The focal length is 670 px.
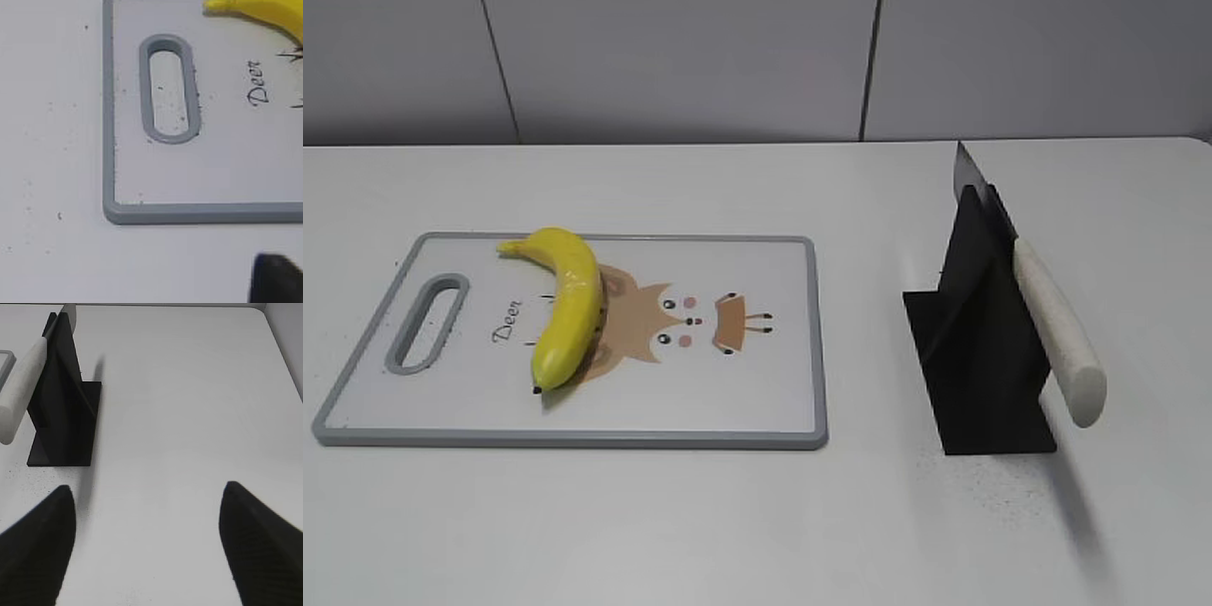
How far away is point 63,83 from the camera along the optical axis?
493mm

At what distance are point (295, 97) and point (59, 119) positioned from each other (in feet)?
0.549

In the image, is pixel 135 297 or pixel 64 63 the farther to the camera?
pixel 64 63

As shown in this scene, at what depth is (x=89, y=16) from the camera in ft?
1.785

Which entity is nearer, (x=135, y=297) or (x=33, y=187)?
(x=135, y=297)

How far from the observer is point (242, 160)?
0.445m

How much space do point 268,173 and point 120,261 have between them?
113 millimetres

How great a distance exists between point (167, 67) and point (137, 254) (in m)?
0.162

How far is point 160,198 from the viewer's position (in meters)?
0.424

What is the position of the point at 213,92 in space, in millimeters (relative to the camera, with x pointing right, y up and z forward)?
(44, 43, 485)

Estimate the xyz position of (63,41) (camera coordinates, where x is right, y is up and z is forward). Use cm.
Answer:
(-6.9, 8.7, 52.3)

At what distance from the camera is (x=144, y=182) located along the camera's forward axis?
43.2 centimetres

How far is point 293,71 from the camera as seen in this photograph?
50.0 cm

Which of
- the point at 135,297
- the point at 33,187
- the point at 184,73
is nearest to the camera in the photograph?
the point at 135,297

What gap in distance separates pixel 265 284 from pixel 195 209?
30.9 cm

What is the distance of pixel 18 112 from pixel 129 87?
82 millimetres

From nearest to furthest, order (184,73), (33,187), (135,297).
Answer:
1. (135,297)
2. (33,187)
3. (184,73)

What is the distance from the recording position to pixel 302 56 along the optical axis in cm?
51.0

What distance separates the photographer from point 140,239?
409 millimetres

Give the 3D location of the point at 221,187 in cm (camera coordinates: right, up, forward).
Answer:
(4.4, -2.3, 43.1)

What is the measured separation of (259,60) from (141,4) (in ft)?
0.365

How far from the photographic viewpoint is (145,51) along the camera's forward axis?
20.10 inches
